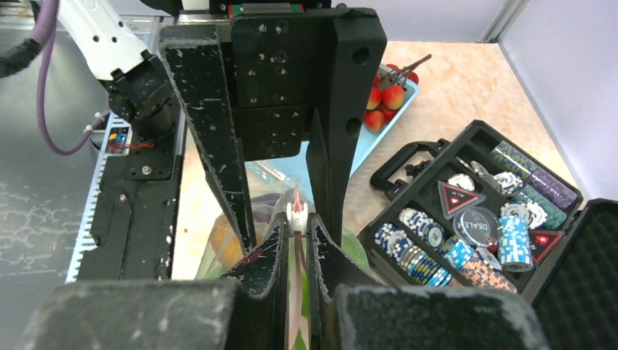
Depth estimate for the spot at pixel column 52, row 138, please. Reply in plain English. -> The z-distance from the camera to the spot at pixel column 52, row 138 is 512 mm.
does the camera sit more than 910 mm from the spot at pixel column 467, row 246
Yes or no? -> No
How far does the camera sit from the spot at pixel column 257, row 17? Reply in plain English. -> The spot at pixel column 257, row 17 appears at a camera distance of 118 mm.
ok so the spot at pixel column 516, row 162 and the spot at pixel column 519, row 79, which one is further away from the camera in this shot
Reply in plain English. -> Of the pair the spot at pixel column 516, row 162 and the spot at pixel column 519, row 79, the one farther out is the spot at pixel column 519, row 79.
